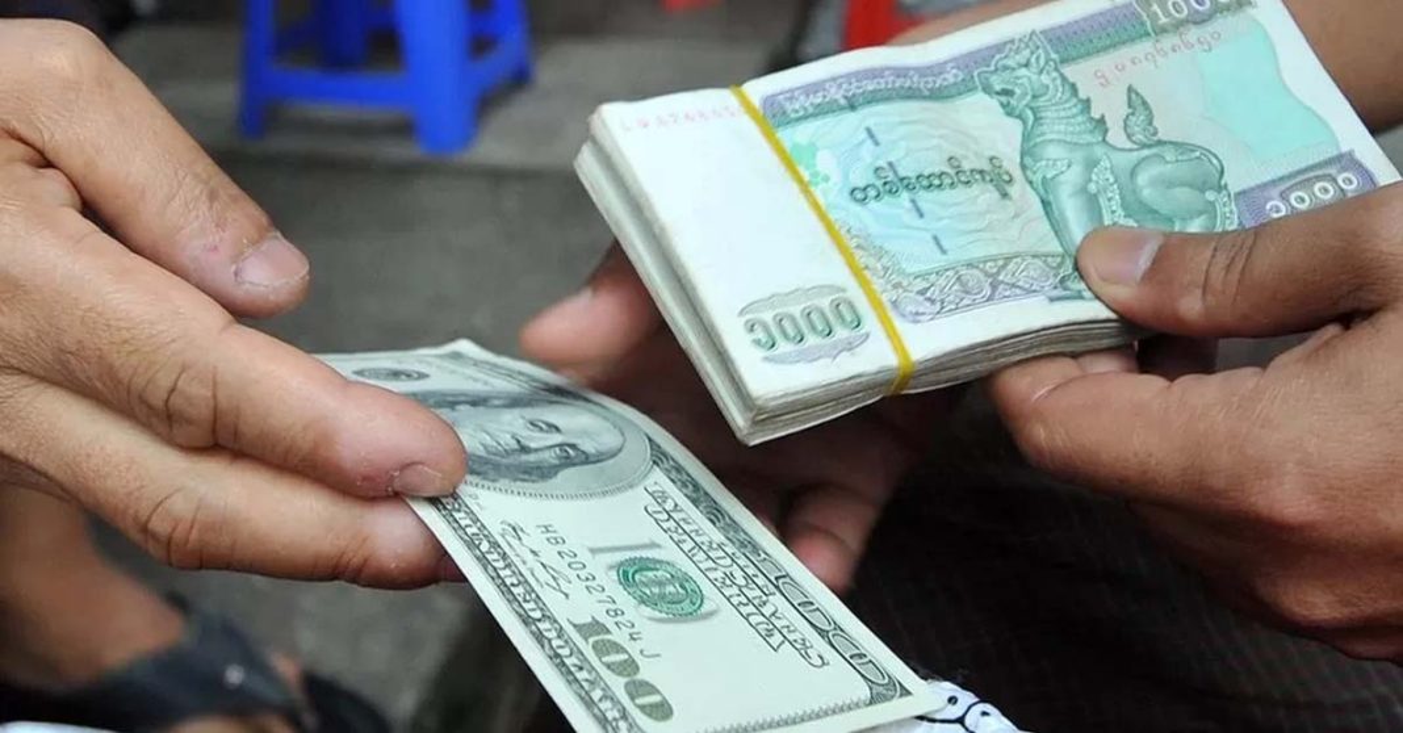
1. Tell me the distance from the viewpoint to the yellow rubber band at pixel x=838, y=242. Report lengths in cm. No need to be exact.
Its depth is about 45cm.
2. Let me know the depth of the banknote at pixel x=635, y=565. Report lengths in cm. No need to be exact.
Approximately 42cm.
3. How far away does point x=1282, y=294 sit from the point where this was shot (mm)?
That's 397mm.
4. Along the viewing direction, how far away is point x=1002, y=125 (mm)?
It's 473mm away.
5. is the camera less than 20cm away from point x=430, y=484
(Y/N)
N
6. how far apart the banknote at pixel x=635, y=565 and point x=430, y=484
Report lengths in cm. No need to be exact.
Just about 5cm.
